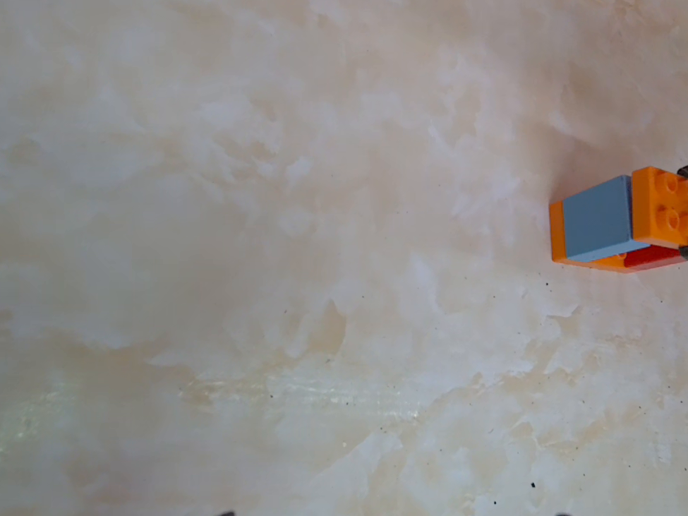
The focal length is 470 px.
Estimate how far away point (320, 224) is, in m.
0.201
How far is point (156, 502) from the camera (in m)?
0.156
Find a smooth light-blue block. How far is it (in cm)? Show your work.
Pixel: (595, 217)
Opposite edges: (591, 189), (609, 256)
Apparent size = √((609 − 591)² + (256 − 189)²) = 69 px
Physical size ≈ 3.3 cm
Depth = focal length × physical size ÷ apparent size = 470 × 3.3 ÷ 69 = 22.5 cm
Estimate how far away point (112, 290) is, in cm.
16.1
